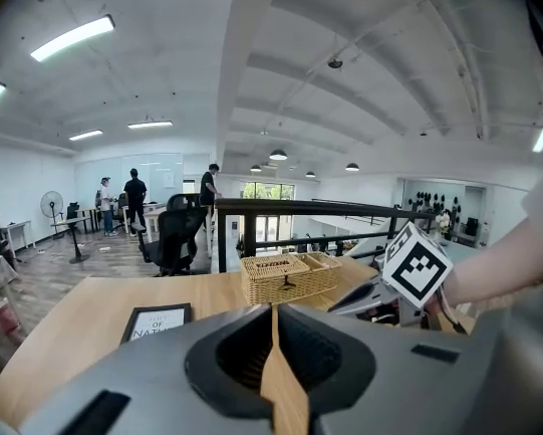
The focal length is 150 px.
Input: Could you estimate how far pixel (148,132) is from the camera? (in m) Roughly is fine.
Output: 3.95 metres
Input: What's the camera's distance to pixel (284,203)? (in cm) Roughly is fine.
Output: 82 centimetres
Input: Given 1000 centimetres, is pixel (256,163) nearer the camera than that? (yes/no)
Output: Yes
